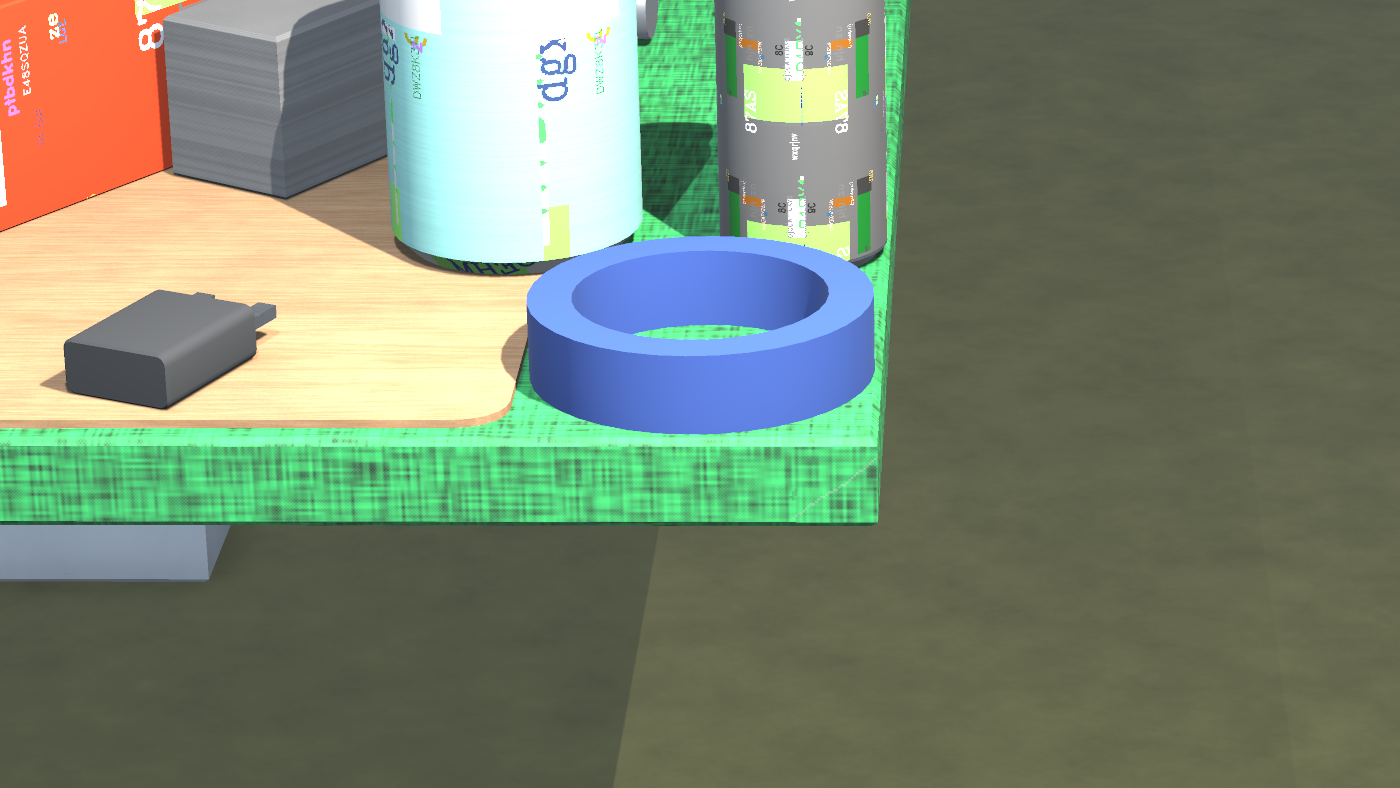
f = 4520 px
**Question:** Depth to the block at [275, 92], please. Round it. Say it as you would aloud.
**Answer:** one hundred forty-seven centimetres

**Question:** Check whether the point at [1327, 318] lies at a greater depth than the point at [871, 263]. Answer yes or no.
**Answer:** yes

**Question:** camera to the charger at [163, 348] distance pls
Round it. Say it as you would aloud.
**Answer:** one hundred thirty-one centimetres

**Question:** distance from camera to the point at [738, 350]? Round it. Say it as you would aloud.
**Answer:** one hundred twenty-nine centimetres

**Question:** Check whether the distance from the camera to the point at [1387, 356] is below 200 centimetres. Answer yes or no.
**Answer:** no

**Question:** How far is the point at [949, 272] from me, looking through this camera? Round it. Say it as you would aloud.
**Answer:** four hundred eleven centimetres

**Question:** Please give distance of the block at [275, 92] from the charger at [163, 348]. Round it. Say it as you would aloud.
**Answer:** eighteen centimetres

